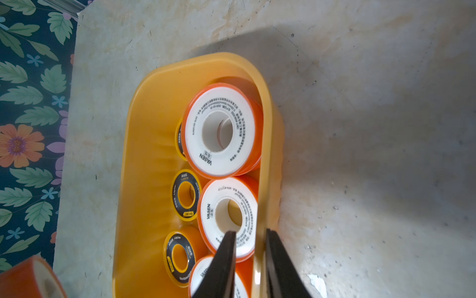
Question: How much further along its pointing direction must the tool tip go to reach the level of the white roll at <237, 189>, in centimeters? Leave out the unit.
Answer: 4.6

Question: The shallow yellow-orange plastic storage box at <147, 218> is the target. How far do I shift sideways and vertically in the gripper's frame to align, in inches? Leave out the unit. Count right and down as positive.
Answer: (-4.3, 2.5)

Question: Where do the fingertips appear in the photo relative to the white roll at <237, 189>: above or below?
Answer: below

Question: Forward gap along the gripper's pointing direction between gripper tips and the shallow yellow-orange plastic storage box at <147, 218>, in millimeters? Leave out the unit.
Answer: 70

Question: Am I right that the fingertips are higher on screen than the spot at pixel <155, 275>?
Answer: yes

